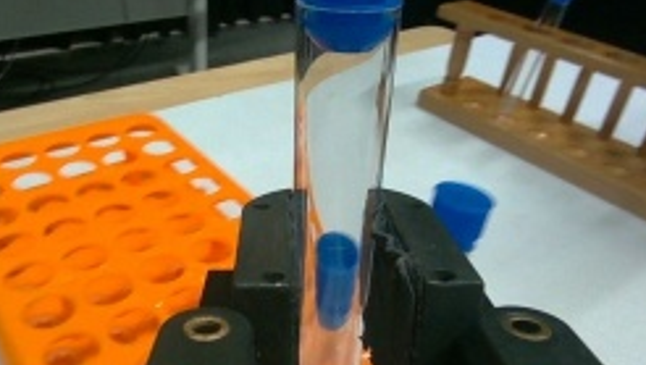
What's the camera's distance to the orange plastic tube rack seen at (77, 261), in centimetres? 22.3 centimetres
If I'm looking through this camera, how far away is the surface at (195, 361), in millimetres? 64 millimetres
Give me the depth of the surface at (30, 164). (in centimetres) 27.8 centimetres
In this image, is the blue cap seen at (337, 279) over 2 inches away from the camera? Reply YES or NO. YES
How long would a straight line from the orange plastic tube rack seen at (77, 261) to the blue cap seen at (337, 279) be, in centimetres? 17.7 centimetres
